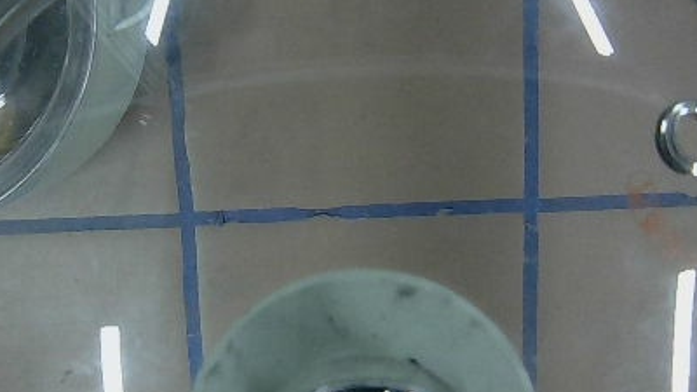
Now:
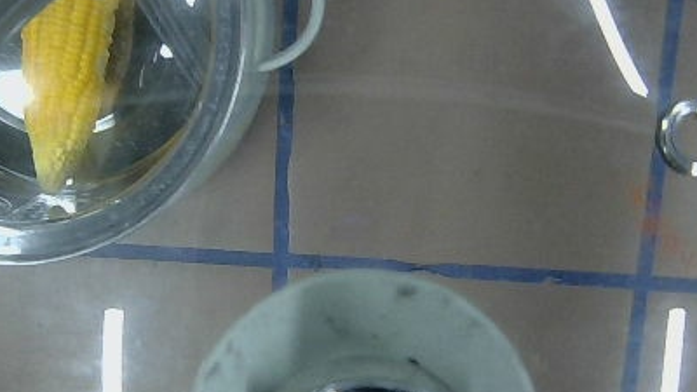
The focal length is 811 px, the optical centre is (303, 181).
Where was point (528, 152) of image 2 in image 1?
[409, 94]
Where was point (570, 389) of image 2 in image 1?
hidden
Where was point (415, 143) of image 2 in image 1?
[302, 96]
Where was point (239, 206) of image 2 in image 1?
[143, 172]
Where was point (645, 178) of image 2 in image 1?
[521, 108]
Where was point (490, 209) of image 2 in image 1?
[379, 152]
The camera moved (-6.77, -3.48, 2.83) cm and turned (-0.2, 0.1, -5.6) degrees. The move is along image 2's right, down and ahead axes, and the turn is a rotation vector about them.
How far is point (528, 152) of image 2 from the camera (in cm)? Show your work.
Match in image 1: (409, 94)
Lens distortion: small
Without the rotation = (409, 94) rotated by (0.2, -0.1, 5.6) degrees = (416, 102)
Shift in x = 416 − 528 = -112 px
Pixels from centre = 416 − 303 = 113 px
Depth = (focal length × move right − pixels from centre × move ahead) ÷ shift = (811 × (-6.77) − 113 × 2.83) ÷ (-112) = (-5490.47 − 319.79) ÷ (-112) = -5810.26 ÷ (-112) = 51.9 cm
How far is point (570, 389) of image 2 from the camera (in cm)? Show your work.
Match in image 1: hidden, so can't triangulate
Depth by eye ≈ 54.1 cm
